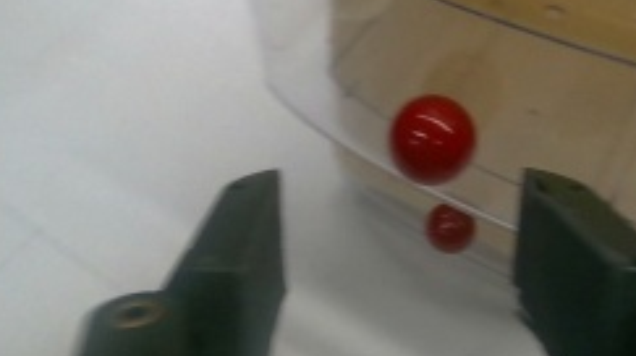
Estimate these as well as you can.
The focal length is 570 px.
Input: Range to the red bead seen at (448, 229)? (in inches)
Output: Around 7.5 inches
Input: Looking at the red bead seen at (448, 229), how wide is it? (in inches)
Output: Around 0.6 inches
